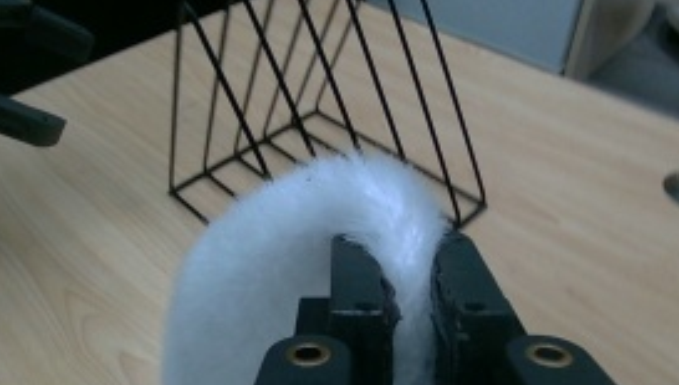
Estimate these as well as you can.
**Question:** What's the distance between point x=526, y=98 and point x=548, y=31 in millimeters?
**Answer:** 1108

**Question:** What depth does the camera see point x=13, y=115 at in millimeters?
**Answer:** 314

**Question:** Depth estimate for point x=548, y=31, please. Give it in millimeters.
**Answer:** 1494

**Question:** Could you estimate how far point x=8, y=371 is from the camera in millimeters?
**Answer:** 318

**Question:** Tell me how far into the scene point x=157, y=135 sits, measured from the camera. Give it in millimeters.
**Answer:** 497

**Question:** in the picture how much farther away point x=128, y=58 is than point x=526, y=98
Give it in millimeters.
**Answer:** 89

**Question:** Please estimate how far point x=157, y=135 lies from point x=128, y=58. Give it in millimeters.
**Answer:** 161

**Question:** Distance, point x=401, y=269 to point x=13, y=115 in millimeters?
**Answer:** 298

